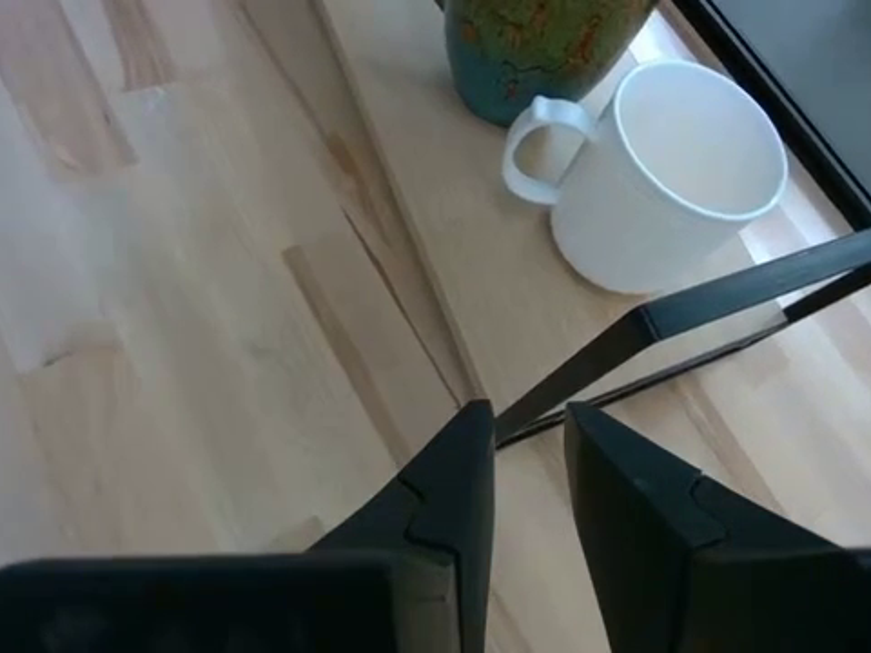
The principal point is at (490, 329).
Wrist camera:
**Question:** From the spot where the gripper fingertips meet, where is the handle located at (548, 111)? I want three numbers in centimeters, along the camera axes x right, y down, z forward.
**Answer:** (1.5, -11.1, 14.4)

